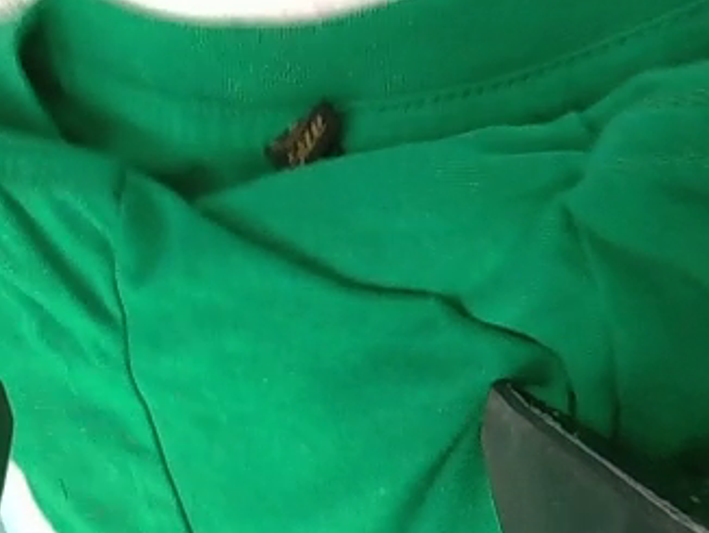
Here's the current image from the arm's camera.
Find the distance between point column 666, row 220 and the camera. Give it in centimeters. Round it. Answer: Looks like 12 cm.
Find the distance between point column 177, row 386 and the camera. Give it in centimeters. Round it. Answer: Estimated at 18 cm.
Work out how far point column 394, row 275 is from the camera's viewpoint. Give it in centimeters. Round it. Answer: Around 15 cm.
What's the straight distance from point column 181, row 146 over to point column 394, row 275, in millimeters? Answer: Somewhere around 53 mm.
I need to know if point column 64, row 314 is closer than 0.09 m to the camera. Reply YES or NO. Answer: NO
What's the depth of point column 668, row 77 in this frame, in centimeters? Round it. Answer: Estimated at 12 cm.
